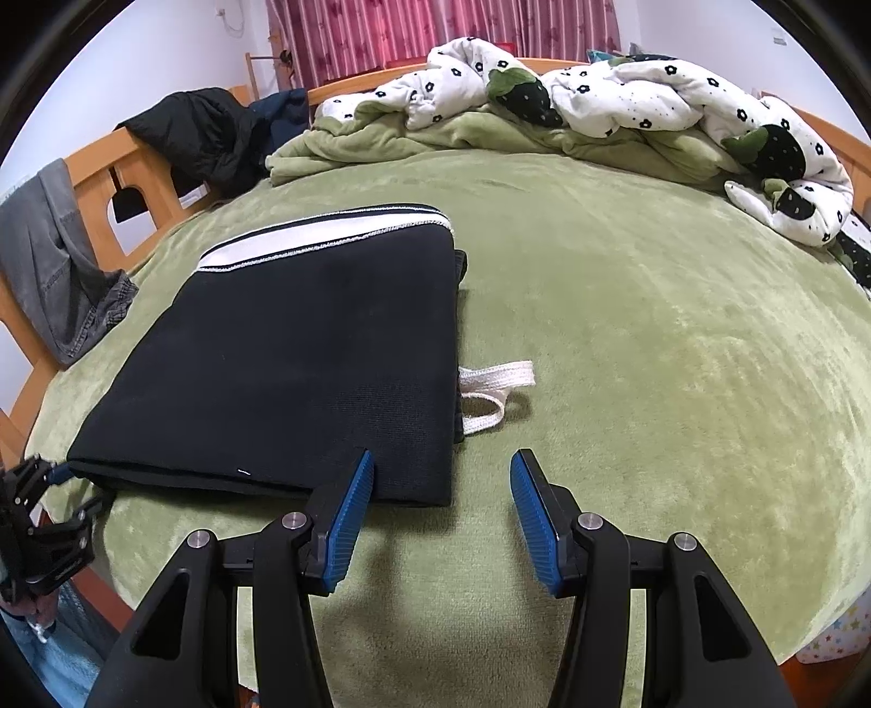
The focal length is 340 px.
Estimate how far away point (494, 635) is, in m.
0.107
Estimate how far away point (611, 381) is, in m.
0.186
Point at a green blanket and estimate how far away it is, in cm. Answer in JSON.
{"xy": [654, 337], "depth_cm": 20.6}
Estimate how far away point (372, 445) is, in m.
0.133
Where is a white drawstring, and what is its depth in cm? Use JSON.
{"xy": [493, 389], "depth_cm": 16.9}
